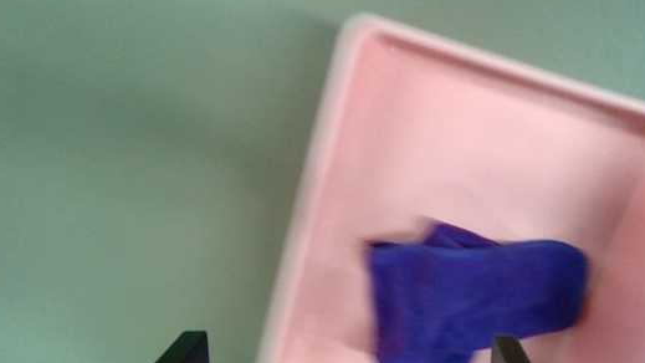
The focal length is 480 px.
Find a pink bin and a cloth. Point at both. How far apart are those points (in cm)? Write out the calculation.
Pink bin: at (312, 231), depth ≈ 29.3 cm
Cloth: at (477, 298), depth ≈ 37.9 cm
Difference across the image ≈ 13.3 cm
Depth difference = 37.9 − 29.3 = 8.6 cm
Distance = √(difference across the image² + depth difference²) = √(13.3² + 8.6²) = 15.8 cm
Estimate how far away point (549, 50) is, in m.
0.338
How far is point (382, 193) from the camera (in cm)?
37.7
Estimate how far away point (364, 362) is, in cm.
42.5
